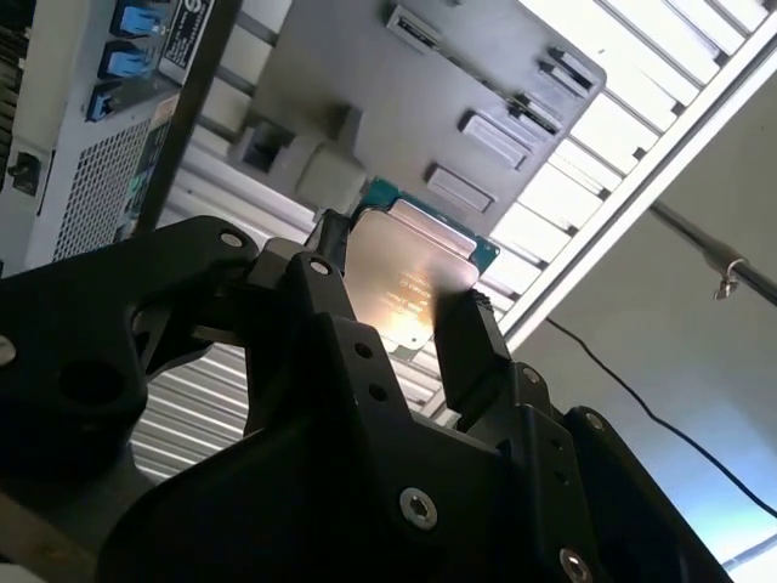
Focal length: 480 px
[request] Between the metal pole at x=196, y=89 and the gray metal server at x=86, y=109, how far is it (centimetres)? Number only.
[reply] 13.9
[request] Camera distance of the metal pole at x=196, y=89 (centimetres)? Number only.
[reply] 33.9
